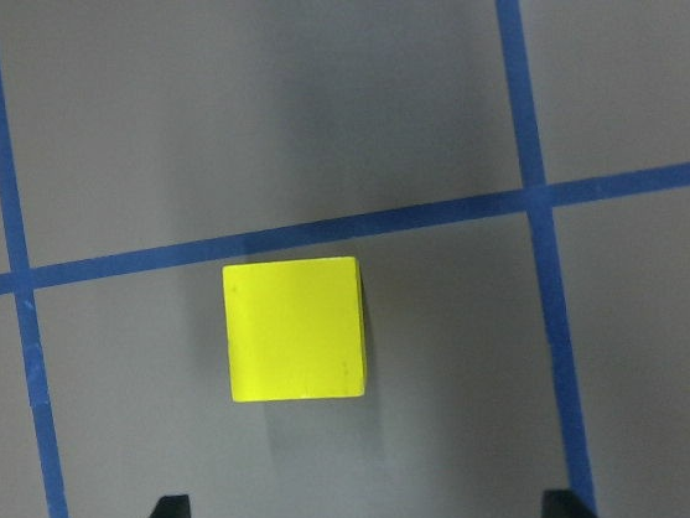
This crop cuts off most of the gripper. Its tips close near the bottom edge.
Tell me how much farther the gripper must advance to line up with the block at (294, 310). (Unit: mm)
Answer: 54 millimeters or so.
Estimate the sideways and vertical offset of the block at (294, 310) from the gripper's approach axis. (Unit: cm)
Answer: It's 2.2 centimeters left and 4.8 centimeters up in the gripper's frame.
